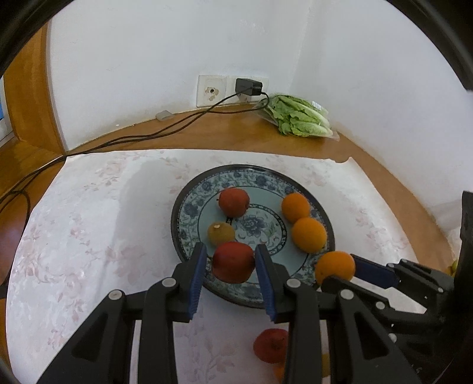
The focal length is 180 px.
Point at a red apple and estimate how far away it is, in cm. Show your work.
Pixel: (234, 202)
Edge pixels: (218, 199), (248, 207)
Apparent span = √((248 − 218)² + (207 − 199)²) = 31 px
True span ≈ 3.1 cm
Distance = focal length × true span / apparent span = 180 × 3.1 / 31 = 18.0 cm
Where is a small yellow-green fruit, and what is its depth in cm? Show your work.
Pixel: (221, 233)
Edge pixels: (207, 237), (233, 228)
Apparent span = √((233 − 207)² + (237 − 228)²) = 28 px
True span ≈ 2.4 cm
Distance = focal length × true span / apparent span = 180 × 2.4 / 28 = 15.4 cm
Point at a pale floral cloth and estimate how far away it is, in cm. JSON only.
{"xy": [89, 236], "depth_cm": 14.9}
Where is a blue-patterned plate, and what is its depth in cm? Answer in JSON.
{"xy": [177, 224], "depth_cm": 16.4}
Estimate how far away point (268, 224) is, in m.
0.195
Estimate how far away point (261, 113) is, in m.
0.395
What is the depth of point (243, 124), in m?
0.392
